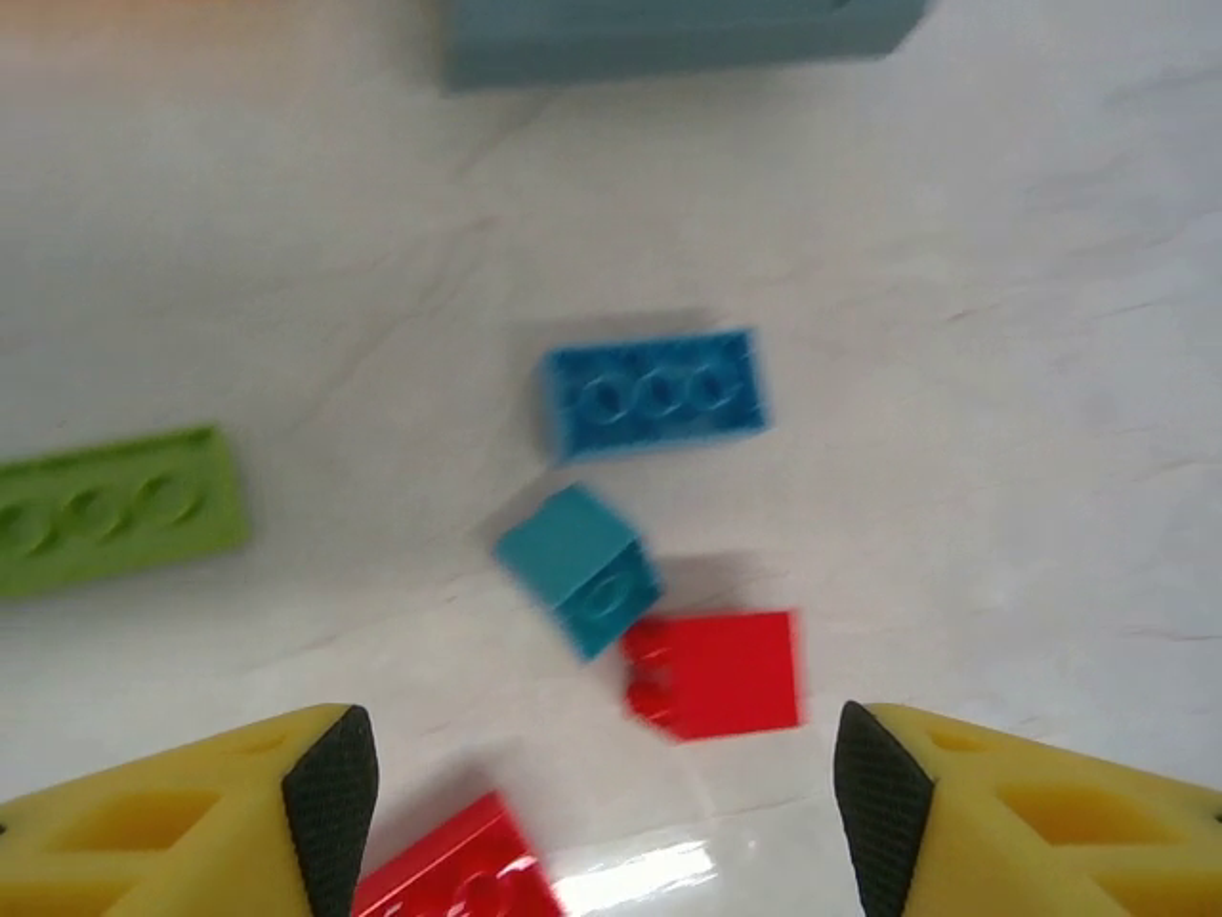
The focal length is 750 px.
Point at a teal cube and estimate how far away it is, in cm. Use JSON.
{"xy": [583, 562], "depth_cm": 19.5}
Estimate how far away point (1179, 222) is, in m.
0.317
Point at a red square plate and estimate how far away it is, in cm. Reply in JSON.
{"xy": [715, 673], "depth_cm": 19.8}
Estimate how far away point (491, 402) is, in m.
0.224
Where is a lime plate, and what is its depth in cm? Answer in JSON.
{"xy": [117, 507], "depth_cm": 18.5}
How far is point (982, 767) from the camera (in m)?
0.071
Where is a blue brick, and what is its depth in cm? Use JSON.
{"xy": [653, 390], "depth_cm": 21.7}
